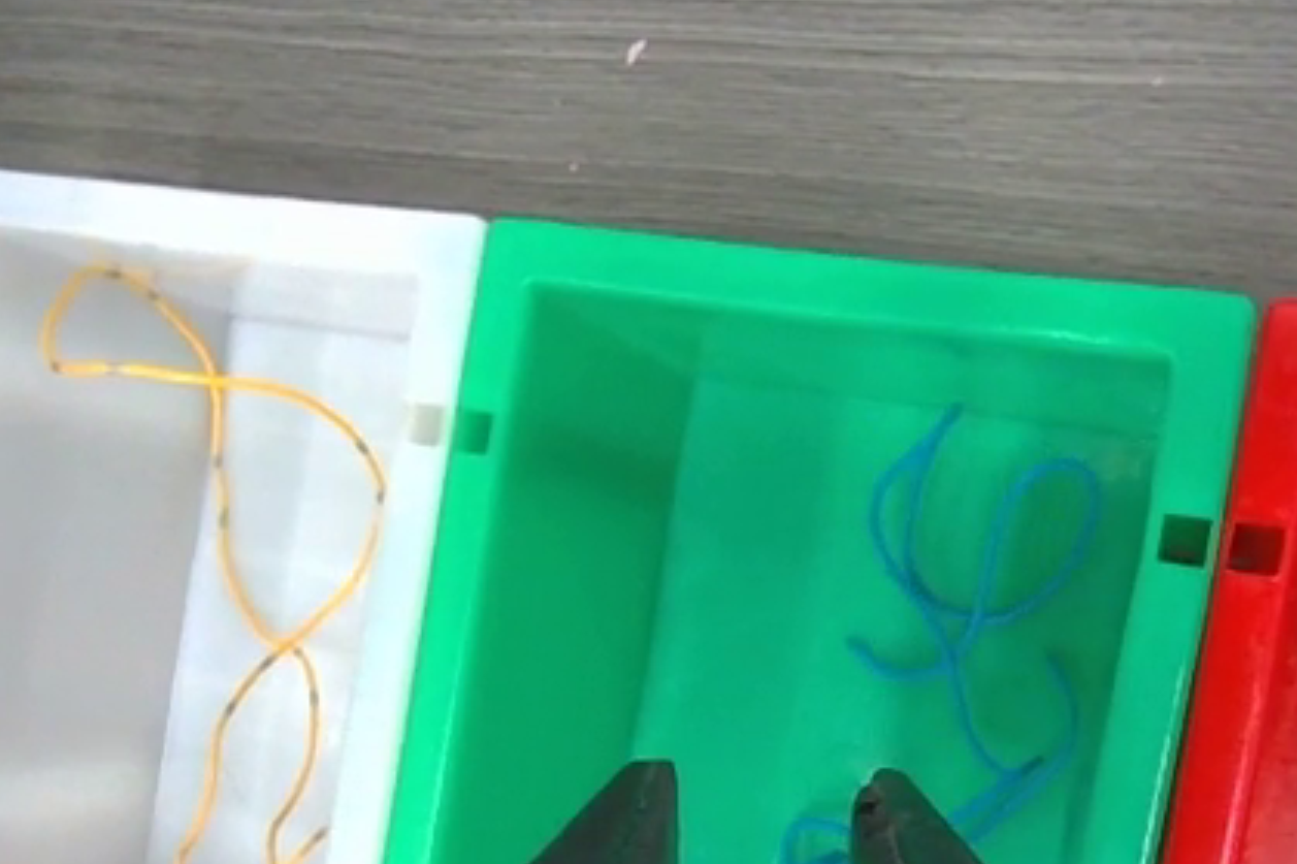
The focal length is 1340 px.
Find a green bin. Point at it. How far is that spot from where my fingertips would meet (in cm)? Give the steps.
Where the fingertips would meet: at (755, 799), depth ≈ 14.9 cm
Green bin: at (713, 605), depth ≈ 28.6 cm
Forward = object depth − fingertip depth = 28.6 − 14.9 = 13.7 cm
Right of the fingertips ≈ -1.2 cm
Down from the fingertips ≈ -2.5 cm
Total distance = √(forward² + right² + down²) = √(13.7² + (-1.2)² + (-2.5)²) = 14.0 cm
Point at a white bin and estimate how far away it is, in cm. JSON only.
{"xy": [57, 658], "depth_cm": 28.8}
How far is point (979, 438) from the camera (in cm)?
26.9
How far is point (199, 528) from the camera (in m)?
0.322
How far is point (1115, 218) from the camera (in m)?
0.266
